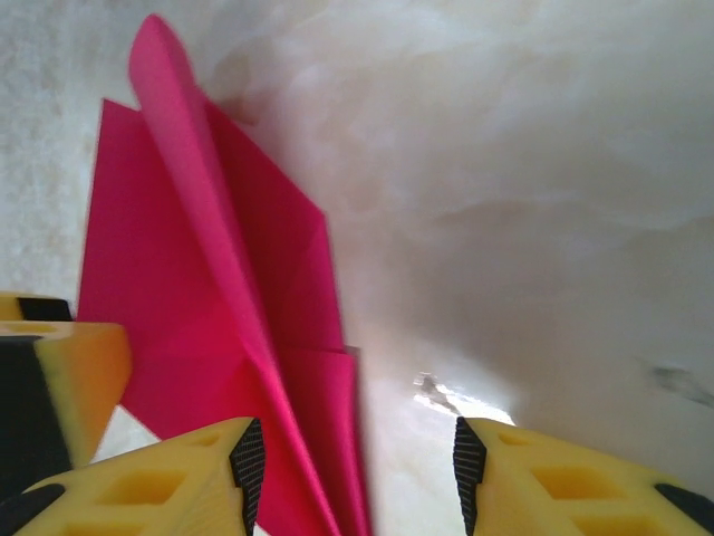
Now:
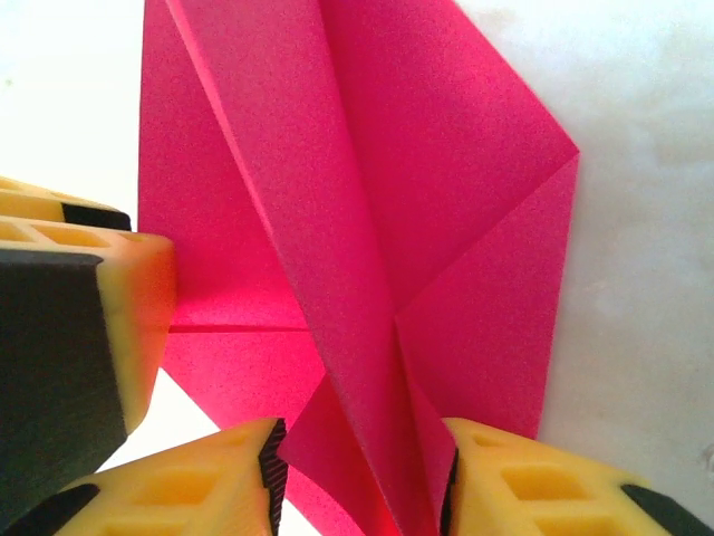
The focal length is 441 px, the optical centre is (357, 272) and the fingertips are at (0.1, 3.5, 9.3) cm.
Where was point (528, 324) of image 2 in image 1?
[329, 322]
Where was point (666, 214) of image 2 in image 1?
[366, 241]
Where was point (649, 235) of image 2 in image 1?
[364, 256]
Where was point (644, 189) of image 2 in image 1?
[354, 230]
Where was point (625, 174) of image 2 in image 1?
[345, 223]
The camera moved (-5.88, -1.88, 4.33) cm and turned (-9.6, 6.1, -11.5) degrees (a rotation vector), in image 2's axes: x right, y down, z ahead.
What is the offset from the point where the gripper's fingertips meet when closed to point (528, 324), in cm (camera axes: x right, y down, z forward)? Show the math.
In image 1: (329, 322)
Lens distortion: small
Corrected for the turn = (329, 322) rotated by (9.6, -6.1, 11.5) degrees = (280, 237)
Parallax in x = 280 − 528 = -248 px
Pixels from centre = 280 − 357 = -77 px
Depth = (focal length × move right − pixels from centre × move ahead) ÷ parallax = (441 × (-5.88) − (-77) × 4.33) ÷ (-248) = (-2593.08 − (-333.41)) ÷ (-248) = -2259.67 ÷ (-248) = 9.1 cm
Right of the camera = (x − centre x) × depth ÷ focal length = (528 − 357) × 9.1 ÷ 441 = 3.5 cm
Down from the camera = (y − centre y) × depth ÷ focal length = (324 − 272) × 9.1 ÷ 441 = 1.1 cm
Offset = (right, down, depth) − fingertips = (3.5, 1.1, 9.1) − (0.1, 3.5, 9.3) = (3.4, -2.4, -0.2) cm
If I closed now, would that point be between the fingertips? no
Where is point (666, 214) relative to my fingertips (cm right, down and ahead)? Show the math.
In image 1: (366, 241)
Lens distortion: small
Corrected for the turn = (366, 241) rotated by (9.6, -6.1, 11.5) degrees = (333, 163)
Parallax in x = 333 − 666 = -333 px
Pixels from centre = 333 − 357 = -24 px
Depth = (focal length × move right − pixels from centre × move ahead) ÷ parallax = (441 × (-5.88) − (-24) × 4.33) ÷ (-333) = (-2593.08 − (-103.92)) ÷ (-333) = -2489.16 ÷ (-333) = 7.5 cm
Right of the camera = (x − centre x) × depth ÷ focal length = (666 − 357) × 7.5 ÷ 441 = 5.3 cm
Down from the camera = (y − centre y) × depth ÷ focal length = (214 − 272) × 7.5 ÷ 441 = -1.0 cm
Offset = (right, down, depth) − fingertips = (5.3, -1.0, 7.5) − (0.1, 3.5, 9.3) = (5.2, -4.5, -1.8) cm
If I closed now, would that point be between the fingertips? no
